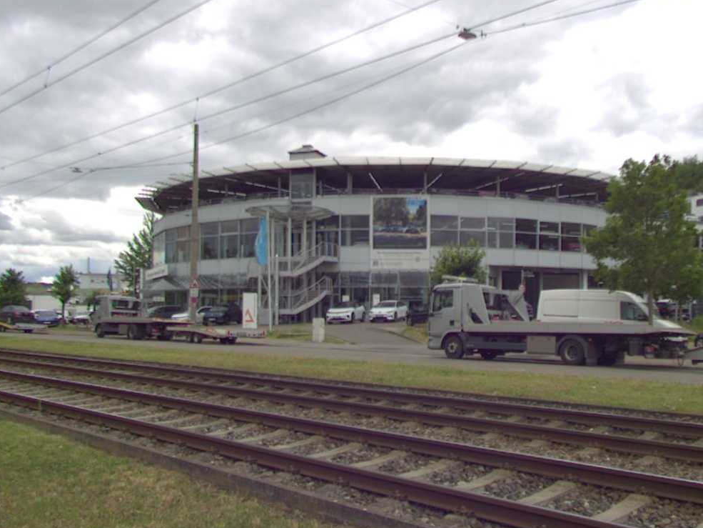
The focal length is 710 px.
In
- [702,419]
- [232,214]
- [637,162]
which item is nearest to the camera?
[702,419]

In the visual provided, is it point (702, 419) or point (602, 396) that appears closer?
point (702, 419)

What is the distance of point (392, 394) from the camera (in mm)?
11805

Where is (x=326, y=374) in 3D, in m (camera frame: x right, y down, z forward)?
(-0.50, 2.23, 14.89)

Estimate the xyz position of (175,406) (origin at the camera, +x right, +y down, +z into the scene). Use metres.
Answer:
(-2.66, 2.10, 10.84)

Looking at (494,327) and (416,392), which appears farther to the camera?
(494,327)

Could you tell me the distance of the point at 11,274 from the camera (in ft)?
239

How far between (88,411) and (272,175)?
49602mm

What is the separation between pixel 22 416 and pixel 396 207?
46212 millimetres

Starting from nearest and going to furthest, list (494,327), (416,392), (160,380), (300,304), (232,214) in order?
(416,392) → (160,380) → (494,327) → (300,304) → (232,214)

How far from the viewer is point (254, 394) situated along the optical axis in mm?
12098

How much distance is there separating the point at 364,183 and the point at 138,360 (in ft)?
146

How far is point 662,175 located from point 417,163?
29.8 m

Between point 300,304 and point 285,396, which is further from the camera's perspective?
point 300,304

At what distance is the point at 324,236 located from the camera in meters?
58.9

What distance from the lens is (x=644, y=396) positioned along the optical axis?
10355 millimetres

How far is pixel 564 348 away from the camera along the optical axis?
67.6ft

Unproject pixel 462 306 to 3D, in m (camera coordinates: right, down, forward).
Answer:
(3.75, 1.36, 23.62)

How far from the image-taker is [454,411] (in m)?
10.7

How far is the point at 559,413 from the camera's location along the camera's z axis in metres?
9.54

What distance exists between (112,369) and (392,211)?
37776mm

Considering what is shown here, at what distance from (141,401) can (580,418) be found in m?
6.83

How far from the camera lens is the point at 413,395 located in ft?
39.0
